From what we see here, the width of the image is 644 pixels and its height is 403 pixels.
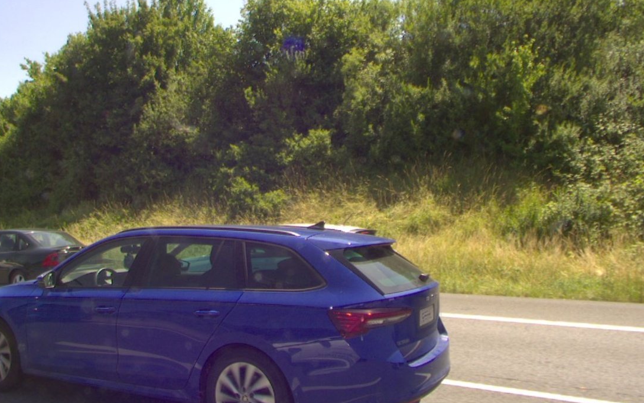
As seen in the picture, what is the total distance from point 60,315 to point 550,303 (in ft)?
29.9

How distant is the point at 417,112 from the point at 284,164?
5.31 m

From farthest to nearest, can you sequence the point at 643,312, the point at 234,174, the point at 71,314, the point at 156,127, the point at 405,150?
the point at 156,127, the point at 234,174, the point at 405,150, the point at 643,312, the point at 71,314

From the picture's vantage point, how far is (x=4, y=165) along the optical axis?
29.0 meters

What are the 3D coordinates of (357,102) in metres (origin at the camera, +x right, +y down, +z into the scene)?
(1.28, -3.65, 22.96)

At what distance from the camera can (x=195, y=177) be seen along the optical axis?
25.6 metres

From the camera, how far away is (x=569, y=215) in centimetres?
1619

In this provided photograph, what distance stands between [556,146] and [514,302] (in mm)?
9214

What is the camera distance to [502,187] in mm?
19226

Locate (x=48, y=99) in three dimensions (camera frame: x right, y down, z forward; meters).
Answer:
(-13.88, -5.01, 28.06)

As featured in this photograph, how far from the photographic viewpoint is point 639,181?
55.4 ft

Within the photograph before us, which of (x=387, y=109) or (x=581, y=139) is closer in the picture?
(x=581, y=139)

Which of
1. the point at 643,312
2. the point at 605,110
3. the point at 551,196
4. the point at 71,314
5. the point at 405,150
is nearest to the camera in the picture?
the point at 71,314

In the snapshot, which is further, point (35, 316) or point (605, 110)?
point (605, 110)

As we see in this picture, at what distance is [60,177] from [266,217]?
1310 cm

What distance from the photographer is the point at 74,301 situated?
4.46 m

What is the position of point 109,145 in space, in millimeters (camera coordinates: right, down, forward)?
(-10129, -2579, 26596)

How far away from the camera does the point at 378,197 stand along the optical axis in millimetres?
20758

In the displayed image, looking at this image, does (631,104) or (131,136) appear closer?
(631,104)

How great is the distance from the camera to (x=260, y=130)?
2706 centimetres

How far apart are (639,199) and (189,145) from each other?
685 inches

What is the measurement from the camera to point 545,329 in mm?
8621

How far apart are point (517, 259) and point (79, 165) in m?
20.5
